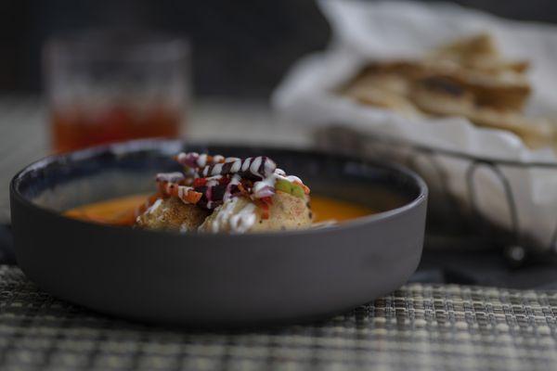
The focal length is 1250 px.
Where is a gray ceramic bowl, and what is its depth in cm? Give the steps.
Pixel: (213, 258)
Edges: (16, 236), (420, 247)
Size in the image = sqrt((420 - 16)^2 + (247 - 236)^2) = 404 px
True size ≈ 15.4 cm
Distance from the camera = focal length * true size / size in the image = 1250 * 15.4 / 404 = 47.6 cm
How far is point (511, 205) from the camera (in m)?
0.600
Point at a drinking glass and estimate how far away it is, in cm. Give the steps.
Pixel: (116, 86)
Edges: (47, 95), (188, 77)
Size in the image = sqrt((188 - 47)^2 + (95 - 77)^2) = 142 px
True size ≈ 8.7 cm
Distance from the camera = focal length * true size / size in the image = 1250 * 8.7 / 142 = 76.6 cm
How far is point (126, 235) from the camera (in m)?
0.464
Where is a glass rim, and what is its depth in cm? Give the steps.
Pixel: (118, 44)
Edges: (44, 46), (188, 44)
Size in the image = sqrt((188 - 44)^2 + (46 - 44)^2) = 144 px
True size ≈ 9.0 cm
Distance from the camera = focal length * true size / size in the image = 1250 * 9.0 / 144 = 78.1 cm
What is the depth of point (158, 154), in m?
0.602
